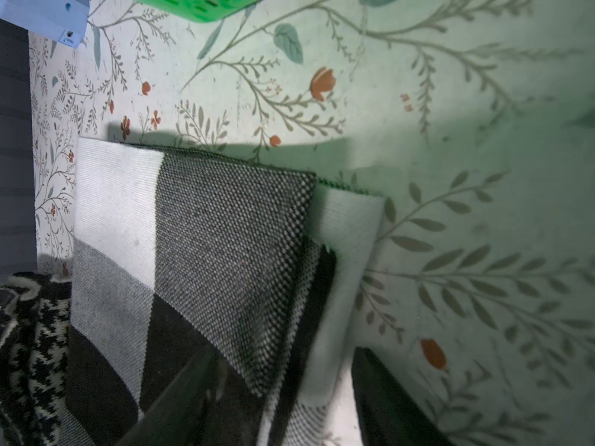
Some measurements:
* **point (250, 80) to point (318, 220) depth separation:** 4 centimeters
* **point (89, 273) to the scarf seen at (211, 239) depth separation:** 8 centimeters
* **point (208, 106) depth value:** 15 centimeters
* **point (232, 215) depth from viewpoint:** 11 centimeters
* **point (275, 363) z-depth:** 10 centimeters
* **point (556, 187) camera depth:** 7 centimeters
* **real distance the scarf seen at (211, 239) to point (275, 363):** 6 centimeters
* **range point (556, 187) to point (208, 106):** 16 centimeters
